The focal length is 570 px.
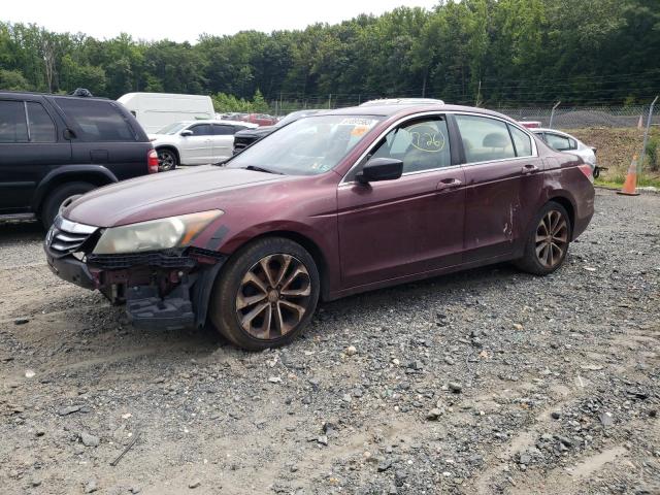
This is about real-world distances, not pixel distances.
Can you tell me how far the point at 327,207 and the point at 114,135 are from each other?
4.92 metres

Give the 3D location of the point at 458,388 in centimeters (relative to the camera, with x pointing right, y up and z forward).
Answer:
(75, -83, 332)

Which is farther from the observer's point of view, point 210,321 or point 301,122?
point 301,122

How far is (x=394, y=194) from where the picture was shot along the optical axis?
426 centimetres

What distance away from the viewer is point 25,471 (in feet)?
8.30

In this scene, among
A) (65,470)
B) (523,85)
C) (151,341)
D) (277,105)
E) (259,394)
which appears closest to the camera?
(65,470)

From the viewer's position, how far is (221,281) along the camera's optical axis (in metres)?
3.56

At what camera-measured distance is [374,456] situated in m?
2.67

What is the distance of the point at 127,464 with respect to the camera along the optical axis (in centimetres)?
260

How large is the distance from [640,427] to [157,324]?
2.73 m

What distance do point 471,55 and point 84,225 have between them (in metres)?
80.8

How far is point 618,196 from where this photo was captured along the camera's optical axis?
13273 millimetres

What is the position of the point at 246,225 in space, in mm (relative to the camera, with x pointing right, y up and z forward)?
(-524, 140, 3568)

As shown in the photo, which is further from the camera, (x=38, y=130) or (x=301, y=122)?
(x=38, y=130)

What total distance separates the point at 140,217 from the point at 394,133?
6.73 ft

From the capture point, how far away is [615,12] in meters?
60.6

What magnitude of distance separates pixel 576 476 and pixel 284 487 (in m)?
1.31

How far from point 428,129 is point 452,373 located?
2125mm

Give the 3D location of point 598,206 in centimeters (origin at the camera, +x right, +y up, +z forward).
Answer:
(538, 82, 1134)

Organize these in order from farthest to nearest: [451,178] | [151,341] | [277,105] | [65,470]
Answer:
1. [277,105]
2. [451,178]
3. [151,341]
4. [65,470]

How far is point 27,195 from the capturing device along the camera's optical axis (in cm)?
695

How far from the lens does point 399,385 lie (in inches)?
132

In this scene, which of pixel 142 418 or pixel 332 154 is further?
pixel 332 154
